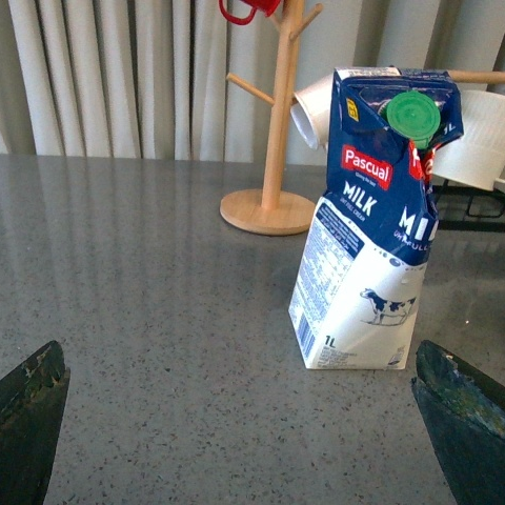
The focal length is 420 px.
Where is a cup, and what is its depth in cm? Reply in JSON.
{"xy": [472, 160], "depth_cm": 45.2}
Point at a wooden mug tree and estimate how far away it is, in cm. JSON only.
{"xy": [269, 210], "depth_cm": 51.7}
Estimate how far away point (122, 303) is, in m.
0.36
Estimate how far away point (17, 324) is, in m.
0.33
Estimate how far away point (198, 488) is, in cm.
21.9
